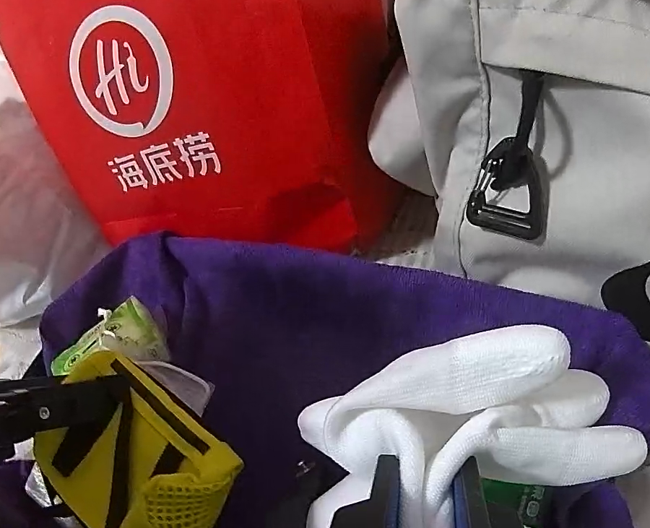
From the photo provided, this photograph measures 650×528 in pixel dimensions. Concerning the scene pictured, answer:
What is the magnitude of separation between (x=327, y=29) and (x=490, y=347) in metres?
0.174

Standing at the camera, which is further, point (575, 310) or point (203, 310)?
point (203, 310)

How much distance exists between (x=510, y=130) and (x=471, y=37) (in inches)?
1.61

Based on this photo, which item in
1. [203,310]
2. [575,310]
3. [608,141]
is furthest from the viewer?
[203,310]

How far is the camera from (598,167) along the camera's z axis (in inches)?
5.16

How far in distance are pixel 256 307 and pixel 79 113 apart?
0.181 metres

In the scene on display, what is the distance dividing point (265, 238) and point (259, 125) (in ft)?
0.243

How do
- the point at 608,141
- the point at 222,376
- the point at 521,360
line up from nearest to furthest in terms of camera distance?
the point at 521,360, the point at 608,141, the point at 222,376

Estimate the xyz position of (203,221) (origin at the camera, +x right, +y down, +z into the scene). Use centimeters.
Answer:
(-7.9, -2.9, 28.0)

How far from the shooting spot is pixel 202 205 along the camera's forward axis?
27.1 centimetres

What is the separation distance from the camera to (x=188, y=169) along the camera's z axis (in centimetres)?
25.5

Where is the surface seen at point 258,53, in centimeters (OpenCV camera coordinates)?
(-3.6, -10.1, 19.5)

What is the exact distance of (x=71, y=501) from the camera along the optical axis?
159 mm

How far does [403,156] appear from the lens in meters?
0.217

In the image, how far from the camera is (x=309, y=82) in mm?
202

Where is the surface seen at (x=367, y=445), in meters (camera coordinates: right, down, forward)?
(0.011, 0.049, 0.113)

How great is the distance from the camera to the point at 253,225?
26.7 cm

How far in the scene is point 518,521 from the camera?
0.073m

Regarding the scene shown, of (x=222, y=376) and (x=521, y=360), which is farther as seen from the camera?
(x=222, y=376)

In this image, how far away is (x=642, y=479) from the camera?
12.7 centimetres

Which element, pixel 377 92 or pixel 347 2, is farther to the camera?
pixel 377 92

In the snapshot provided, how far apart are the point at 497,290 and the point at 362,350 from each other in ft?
0.233

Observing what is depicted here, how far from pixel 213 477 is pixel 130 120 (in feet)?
0.669
